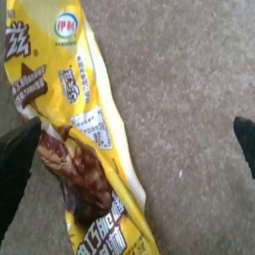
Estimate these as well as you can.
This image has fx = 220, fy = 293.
**Depth comparison between the surface at (12, 194) and the surface at (136, 43): which is farther?**
The surface at (136, 43)

**Between the surface at (69, 67) and the surface at (116, 180), which is at greater depth?**
The surface at (69, 67)

**Range to the surface at (238, 0)? Roughly is fine.**
9 inches

**How far into the scene is the surface at (250, 114), counting from the camera? Roughly is fine.**
7 inches

**Find the depth of the surface at (67, 182). Roughly is fine.**
6 inches

